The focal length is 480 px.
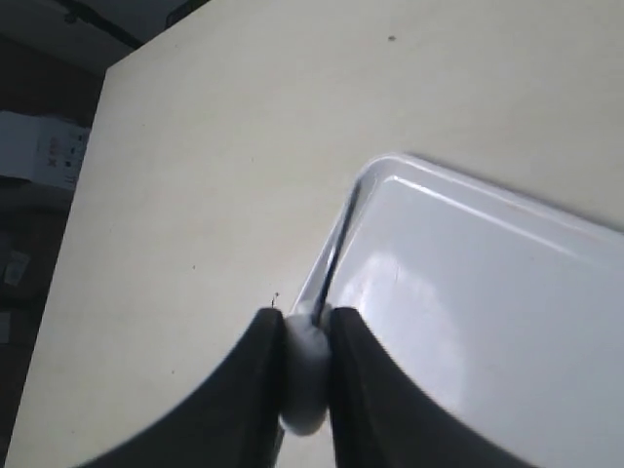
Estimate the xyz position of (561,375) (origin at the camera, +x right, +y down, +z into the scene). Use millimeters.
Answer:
(131, 85, 253)

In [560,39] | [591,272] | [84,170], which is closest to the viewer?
[591,272]

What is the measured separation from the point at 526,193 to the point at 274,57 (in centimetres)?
32.6

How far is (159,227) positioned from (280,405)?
0.529m

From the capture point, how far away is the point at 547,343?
26.1 cm

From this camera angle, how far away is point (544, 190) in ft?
0.947

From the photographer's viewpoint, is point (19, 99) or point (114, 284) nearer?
point (114, 284)

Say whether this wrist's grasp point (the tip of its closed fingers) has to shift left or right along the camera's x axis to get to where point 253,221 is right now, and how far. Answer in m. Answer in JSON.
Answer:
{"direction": "left", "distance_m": 0.056}

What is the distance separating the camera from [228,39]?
1.987ft

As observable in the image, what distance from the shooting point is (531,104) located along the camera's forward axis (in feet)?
1.011

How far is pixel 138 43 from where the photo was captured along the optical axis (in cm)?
95.8

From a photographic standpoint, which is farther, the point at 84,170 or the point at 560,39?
the point at 84,170

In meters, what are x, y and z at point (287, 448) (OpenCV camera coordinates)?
(-0.018, 0.178, 0.367)

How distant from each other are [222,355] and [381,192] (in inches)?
8.54

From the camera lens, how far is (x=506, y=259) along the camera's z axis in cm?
28.8

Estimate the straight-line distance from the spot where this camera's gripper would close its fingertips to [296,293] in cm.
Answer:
28.7

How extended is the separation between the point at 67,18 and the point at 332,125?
0.722 meters

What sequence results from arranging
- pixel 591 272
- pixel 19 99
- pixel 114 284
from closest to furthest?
pixel 591 272
pixel 114 284
pixel 19 99

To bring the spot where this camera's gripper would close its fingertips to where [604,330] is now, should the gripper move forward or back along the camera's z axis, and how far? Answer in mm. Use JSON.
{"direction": "forward", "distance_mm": 125}

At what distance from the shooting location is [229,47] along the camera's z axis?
59.8 centimetres

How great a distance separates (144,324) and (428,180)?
1.259 feet

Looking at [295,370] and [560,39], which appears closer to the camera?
[295,370]

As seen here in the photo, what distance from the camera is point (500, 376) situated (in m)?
0.273

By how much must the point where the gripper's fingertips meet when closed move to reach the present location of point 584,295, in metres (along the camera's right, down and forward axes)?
(0.145, 0.012, 0.135)

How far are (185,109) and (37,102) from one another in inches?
45.37

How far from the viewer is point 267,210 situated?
46.1cm

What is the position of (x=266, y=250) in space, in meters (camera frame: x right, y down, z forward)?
(-0.041, 0.034, 0.446)
